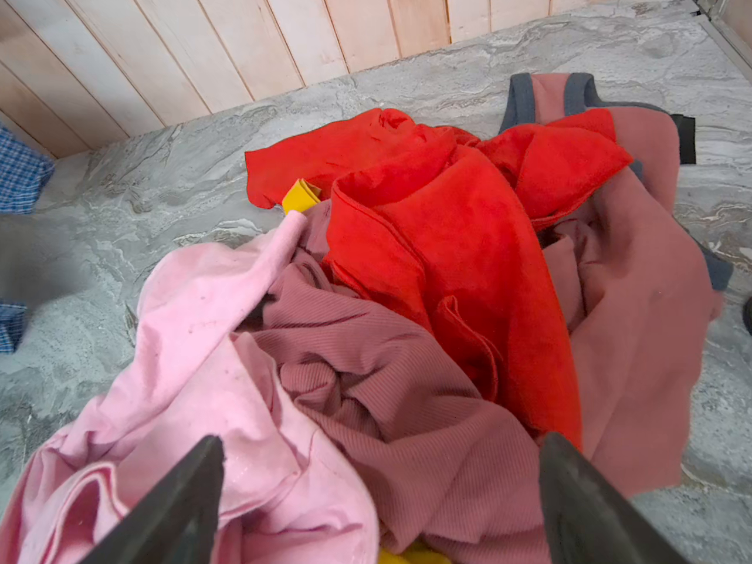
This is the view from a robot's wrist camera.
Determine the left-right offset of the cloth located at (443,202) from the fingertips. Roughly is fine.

41 millimetres to the right, approximately.

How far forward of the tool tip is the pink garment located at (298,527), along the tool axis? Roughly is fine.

39 millimetres.

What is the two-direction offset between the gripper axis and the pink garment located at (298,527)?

You'd move 34 millimetres to the left and 100 millimetres down.

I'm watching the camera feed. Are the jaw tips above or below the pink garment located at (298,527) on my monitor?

In the 2D image, the jaw tips are above the pink garment located at (298,527).

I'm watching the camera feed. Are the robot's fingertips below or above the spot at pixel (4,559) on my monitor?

The robot's fingertips appear above the spot at pixel (4,559) in the image.

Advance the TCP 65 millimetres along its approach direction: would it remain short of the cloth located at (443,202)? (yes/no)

Yes.

